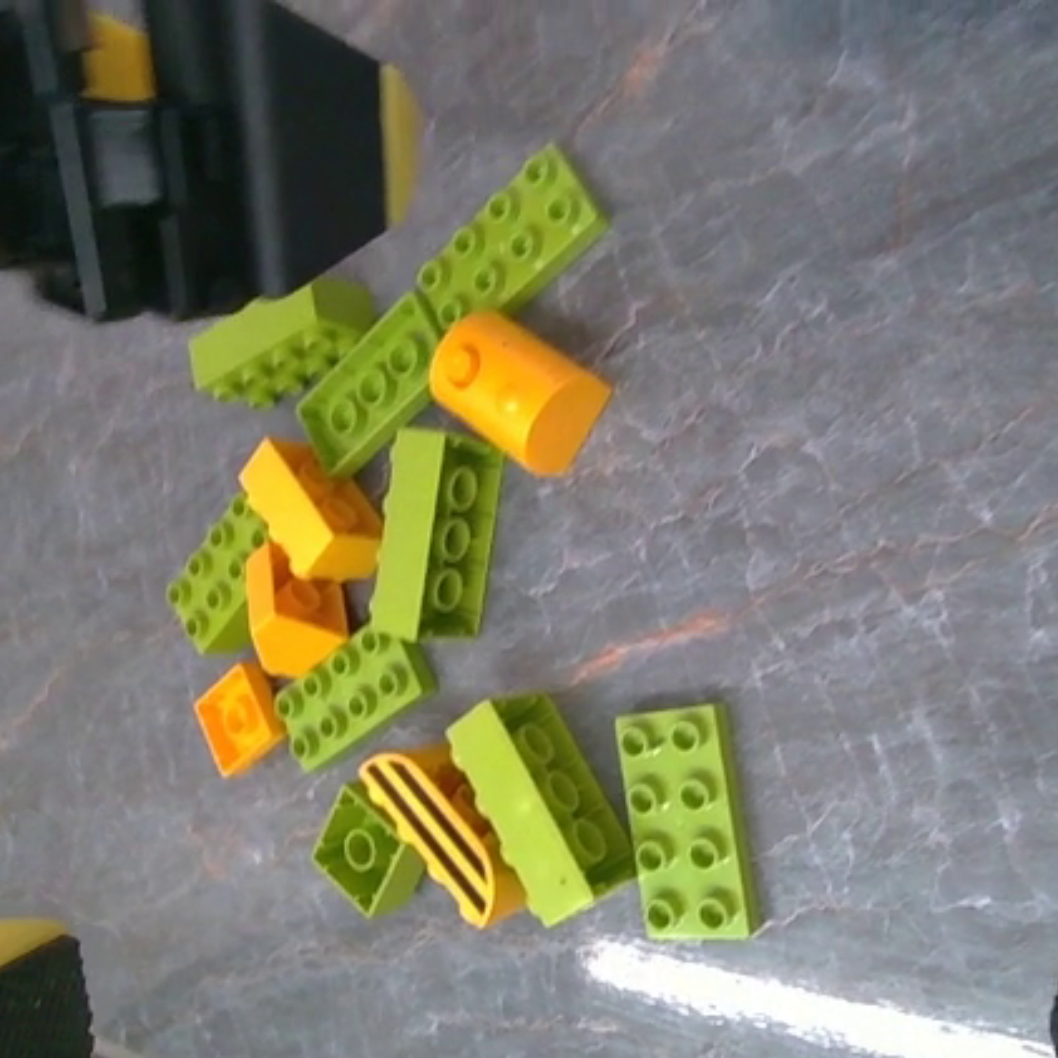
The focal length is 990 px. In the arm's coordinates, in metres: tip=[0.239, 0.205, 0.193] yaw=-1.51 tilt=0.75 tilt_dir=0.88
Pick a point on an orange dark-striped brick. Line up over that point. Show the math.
Orange dark-striped brick: pixel (436, 830)
Spot straight below the gripper: (973, 757)
Error right in the picture ~ -0.143 m
Error up in the picture ~ -0.028 m
Picture right, in the arm's axes = (cos(yaw), sin(yaw)) = (cos(-1.51), sin(-1.51)) = (0.061, -0.998)
Picture up, in the arm's axes = (-sin(yaw), cos(yaw)) = (0.998, 0.061)
Move = error right * picture right + error up * picture up = -0.143 * (0.061, -0.998) + (-0.028) * (0.998, 0.061) = (-0.037, 0.141) m
Goal = tip + move = (0.239, 0.205) + (-0.037, 0.141) = (0.202, 0.346) m
Distance to move = sqrt((-0.037)**2 + 0.141**2) = 0.146 m
Lined up to begin with (within 0.02 m)? 0.146 >= 0.02, so no
